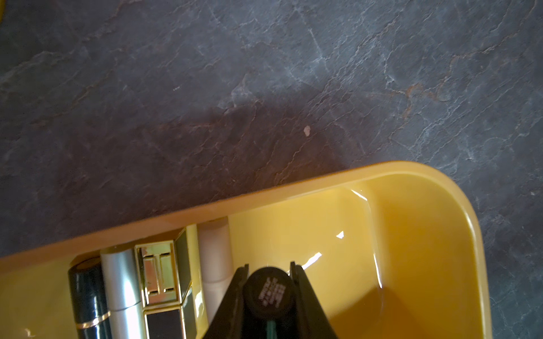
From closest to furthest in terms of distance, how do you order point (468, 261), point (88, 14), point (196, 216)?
point (196, 216)
point (468, 261)
point (88, 14)

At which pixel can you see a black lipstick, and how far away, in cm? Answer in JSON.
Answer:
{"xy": [269, 293], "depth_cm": 6.8}

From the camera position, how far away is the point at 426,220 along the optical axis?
0.116 meters

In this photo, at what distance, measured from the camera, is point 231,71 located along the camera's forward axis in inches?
5.41

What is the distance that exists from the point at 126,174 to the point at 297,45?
15.0cm

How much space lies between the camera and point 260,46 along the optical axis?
0.139 metres

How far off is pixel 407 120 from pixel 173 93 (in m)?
0.185

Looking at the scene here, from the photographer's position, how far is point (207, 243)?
0.121m

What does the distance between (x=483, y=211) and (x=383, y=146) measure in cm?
12.2

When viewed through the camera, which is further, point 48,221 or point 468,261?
point 48,221

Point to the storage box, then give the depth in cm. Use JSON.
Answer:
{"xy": [411, 176], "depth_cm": 9.2}

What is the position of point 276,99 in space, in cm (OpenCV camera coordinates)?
(0.5, -4.8, 14.3)

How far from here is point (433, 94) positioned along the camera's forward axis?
0.163 m

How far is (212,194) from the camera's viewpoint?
140 mm

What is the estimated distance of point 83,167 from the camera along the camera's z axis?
12.7 cm

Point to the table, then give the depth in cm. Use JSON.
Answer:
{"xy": [206, 141], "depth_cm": 13.7}

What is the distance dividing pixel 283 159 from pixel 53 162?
0.154 m

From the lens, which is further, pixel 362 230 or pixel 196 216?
pixel 362 230

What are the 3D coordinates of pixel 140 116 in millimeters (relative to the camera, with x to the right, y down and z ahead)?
(-88, -33, 131)

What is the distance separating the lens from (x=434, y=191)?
0.319 ft
